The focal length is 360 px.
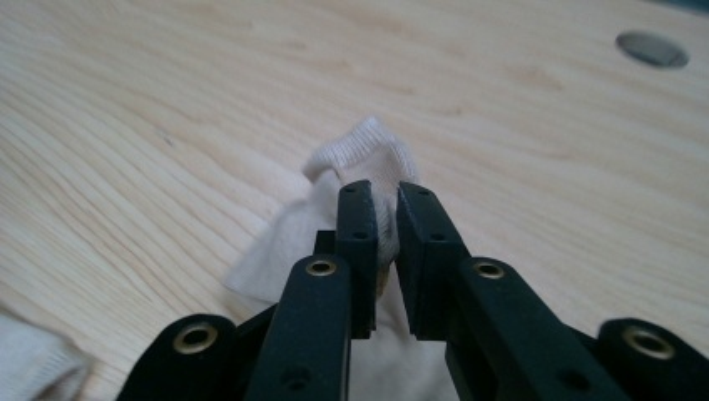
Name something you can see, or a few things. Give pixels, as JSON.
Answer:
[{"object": "crumpled sock", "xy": [285, 243]}]

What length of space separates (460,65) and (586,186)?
0.115 metres

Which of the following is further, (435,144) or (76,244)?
(435,144)

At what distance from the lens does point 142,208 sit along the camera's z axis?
0.174 meters

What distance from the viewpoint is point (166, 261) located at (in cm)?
15.7

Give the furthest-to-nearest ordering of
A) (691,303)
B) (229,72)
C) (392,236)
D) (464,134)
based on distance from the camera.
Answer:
(229,72), (464,134), (691,303), (392,236)

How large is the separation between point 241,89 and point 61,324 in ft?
0.506

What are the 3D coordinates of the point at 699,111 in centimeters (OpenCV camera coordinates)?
(21.9, -5.6, 22.9)

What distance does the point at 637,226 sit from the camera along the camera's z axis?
0.176 meters

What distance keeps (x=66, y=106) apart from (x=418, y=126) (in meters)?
0.211

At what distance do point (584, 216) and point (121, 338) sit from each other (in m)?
0.212

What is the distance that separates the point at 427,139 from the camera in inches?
8.12

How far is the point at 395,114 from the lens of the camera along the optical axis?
218mm

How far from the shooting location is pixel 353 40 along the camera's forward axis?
265 mm

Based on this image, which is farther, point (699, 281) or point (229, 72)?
point (229, 72)

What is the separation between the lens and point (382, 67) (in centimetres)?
24.6

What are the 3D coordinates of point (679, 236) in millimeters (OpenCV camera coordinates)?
(157, 17, 173)

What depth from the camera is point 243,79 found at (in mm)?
235
